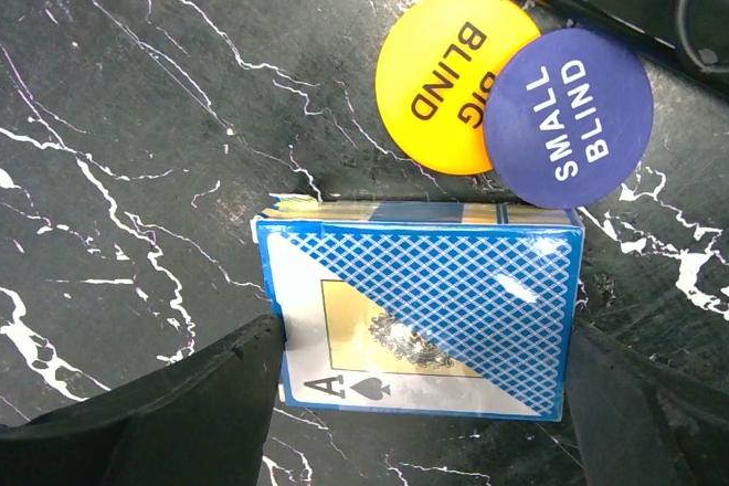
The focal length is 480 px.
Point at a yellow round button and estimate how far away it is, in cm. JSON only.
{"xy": [456, 39], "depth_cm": 12.7}
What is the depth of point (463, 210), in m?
0.138
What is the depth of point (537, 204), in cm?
14.1
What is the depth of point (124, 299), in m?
0.169
